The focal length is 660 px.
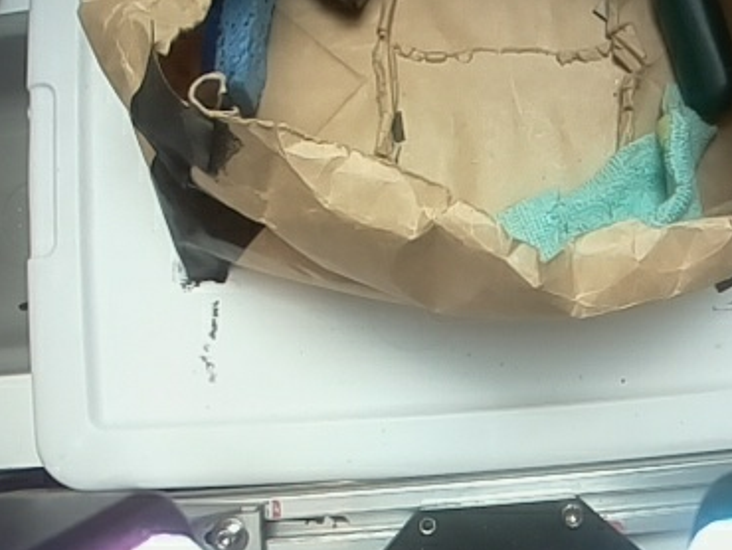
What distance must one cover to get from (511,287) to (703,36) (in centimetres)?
17.2

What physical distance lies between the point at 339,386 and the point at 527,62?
17.2 cm

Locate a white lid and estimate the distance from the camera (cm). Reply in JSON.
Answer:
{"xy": [475, 390], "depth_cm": 28.5}

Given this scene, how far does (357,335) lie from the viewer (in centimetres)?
29.4

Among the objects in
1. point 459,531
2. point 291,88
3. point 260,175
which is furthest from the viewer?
point 291,88

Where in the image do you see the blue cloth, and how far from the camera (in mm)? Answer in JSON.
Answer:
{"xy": [616, 190], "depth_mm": 275}

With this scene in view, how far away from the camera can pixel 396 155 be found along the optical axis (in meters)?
0.298

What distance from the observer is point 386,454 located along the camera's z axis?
286mm

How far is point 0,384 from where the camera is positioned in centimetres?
31.2

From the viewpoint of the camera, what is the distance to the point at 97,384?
303mm

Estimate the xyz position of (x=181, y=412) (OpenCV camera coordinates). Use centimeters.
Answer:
(-8.4, 6.2, 29.8)

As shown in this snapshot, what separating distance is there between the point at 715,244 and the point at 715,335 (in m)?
0.122

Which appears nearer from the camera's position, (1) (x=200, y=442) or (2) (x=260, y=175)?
(2) (x=260, y=175)

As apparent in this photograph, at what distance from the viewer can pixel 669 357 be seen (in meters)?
0.278

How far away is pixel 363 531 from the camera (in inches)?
11.16

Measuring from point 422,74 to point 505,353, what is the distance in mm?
133

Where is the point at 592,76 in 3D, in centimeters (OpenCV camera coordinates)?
(10.4, -9.2, 29.5)

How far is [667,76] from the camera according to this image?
288 mm

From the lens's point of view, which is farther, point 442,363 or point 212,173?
point 442,363
